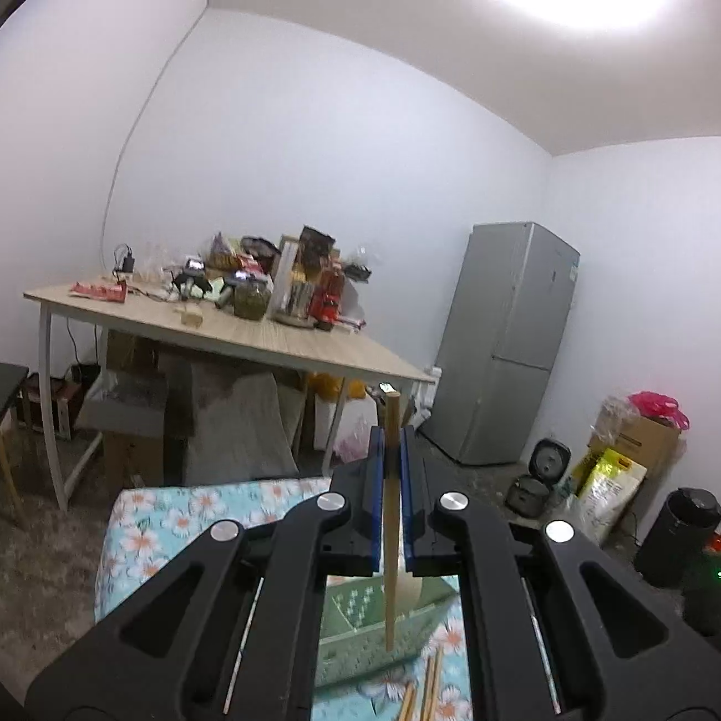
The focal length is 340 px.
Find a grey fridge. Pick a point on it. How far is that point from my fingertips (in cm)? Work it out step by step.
Where the fingertips would meet: pixel (391, 441), depth ~ 13.1 cm
Grey fridge: pixel (508, 314), depth ~ 197.3 cm
Ahead = object depth - fingertip depth = 197.3 - 13.1 = 184.2 cm
Right of the fingertips ~ 70.2 cm
Down from the fingertips ~ -26.8 cm
Straight-line distance = sqrt(ahead**2 + right**2 + down**2) = sqrt(184.2**2 + 70.2**2 + (-26.8)**2) = 198.9 cm
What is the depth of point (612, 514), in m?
1.264
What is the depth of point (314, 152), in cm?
186.3
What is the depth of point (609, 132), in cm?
190.2
